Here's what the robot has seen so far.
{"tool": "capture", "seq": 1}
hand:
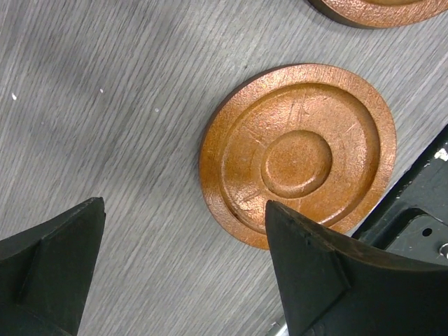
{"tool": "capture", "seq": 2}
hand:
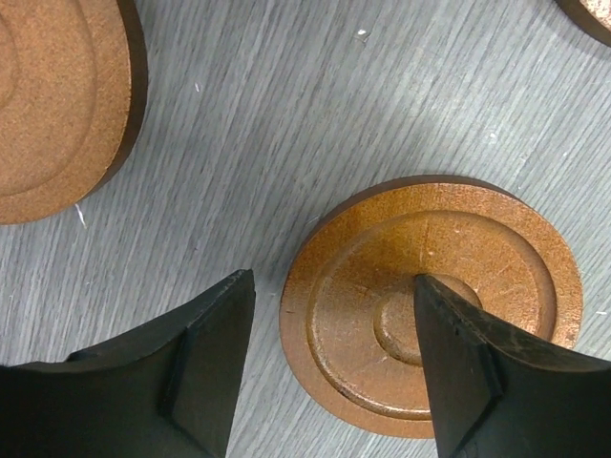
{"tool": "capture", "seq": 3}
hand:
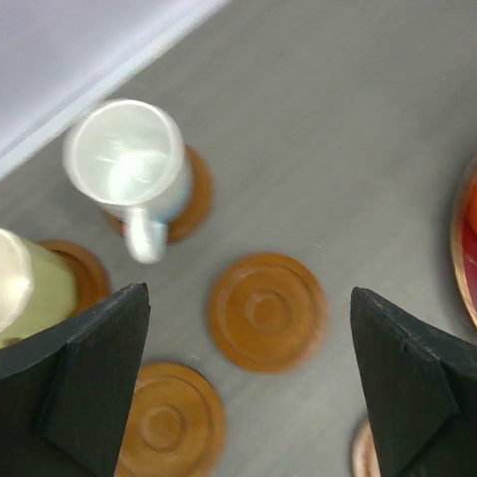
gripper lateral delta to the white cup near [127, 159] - left 11.2cm
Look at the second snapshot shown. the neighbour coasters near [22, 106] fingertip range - 11.2cm
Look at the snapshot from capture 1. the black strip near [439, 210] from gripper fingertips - 16.9cm
